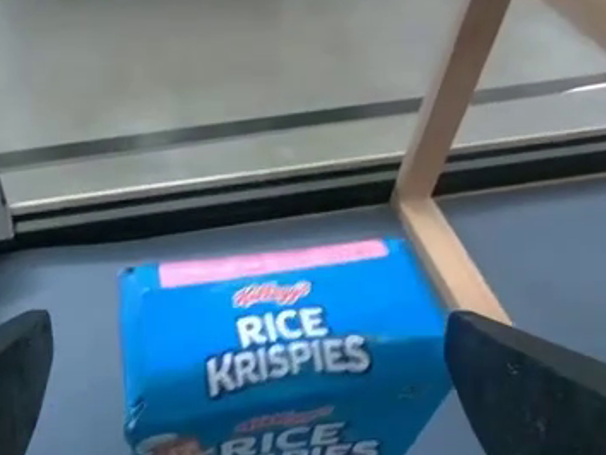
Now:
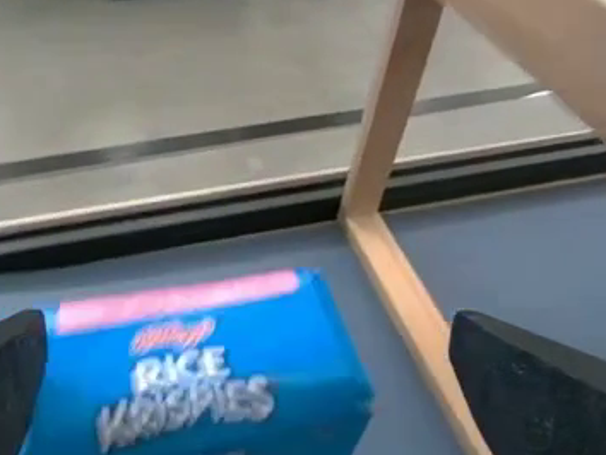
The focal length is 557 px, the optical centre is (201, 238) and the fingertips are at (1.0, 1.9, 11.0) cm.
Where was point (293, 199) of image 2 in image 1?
[346, 181]
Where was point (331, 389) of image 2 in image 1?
[425, 347]
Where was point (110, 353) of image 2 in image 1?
[214, 308]
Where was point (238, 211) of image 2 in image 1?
[294, 191]
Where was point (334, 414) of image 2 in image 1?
[426, 372]
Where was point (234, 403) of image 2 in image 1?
[331, 359]
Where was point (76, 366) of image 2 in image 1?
[182, 320]
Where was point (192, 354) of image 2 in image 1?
[290, 314]
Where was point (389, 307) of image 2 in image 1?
[442, 288]
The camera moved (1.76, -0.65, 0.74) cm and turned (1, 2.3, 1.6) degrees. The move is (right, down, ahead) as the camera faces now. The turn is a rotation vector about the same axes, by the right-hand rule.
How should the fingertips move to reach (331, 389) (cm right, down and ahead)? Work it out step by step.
Match in image 1: (425, 347)
Lens distortion: small
With the camera's turn undone = (425, 347) rotated by (-1, -2.3, -1.6) degrees = (403, 349)
Parallax in x = 403 - 331 = 72 px
Pixels from centre = 403 - 201 = 202 px
Depth = (focal length * move right - pixels from centre * move ahead) / parallax = (557 * 1.76 - 202 * 0.74) / 72 = (980.32 - 149.48) / 72 = 830.84 / 72 = 11.5 cm
Right of the camera = (x - centre x) * depth / focal length = (331 - 201) * 11.5 / 557 = 2.7 cm
Down from the camera = (y - centre y) * depth / focal length = (389 - 238) * 11.5 / 557 = 3.1 cm
From the fingertips = (right, down, depth) - fingertips = (2.7, 3.1, 11.5) - (1.0, 1.9, 11.0) = (1.7, 1.2, 0.5) cm
If I closed now, would that point be between the fingertips? maybe
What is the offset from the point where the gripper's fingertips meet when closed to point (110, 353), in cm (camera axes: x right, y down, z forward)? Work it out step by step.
Match in image 1: (214, 308)
Lens distortion: small
With the camera's turn undone = (214, 308) rotated by (-1, -2.3, -1.6) degrees = (194, 318)
Parallax in x = 194 - 110 = 84 px
Pixels from centre = 194 - 201 = -7 px
Depth = (focal length * move right - pixels from centre * move ahead) / parallax = (557 * 1.76 - (-7) * 0.74) / 84 = (980.32 - (-5.18)) / 84 = 985.5 / 84 = 11.7 cm
Right of the camera = (x - centre x) * depth / focal length = (110 - 201) * 11.7 / 557 = -1.9 cm
Down from the camera = (y - centre y) * depth / focal length = (353 - 238) * 11.7 / 557 = 2.4 cm
From the fingertips = (right, down, depth) - fingertips = (-1.9, 2.4, 11.7) - (1.0, 1.9, 11.0) = (-2.9, 0.5, 0.7) cm
If I closed now, would that point be between the fingertips? maybe
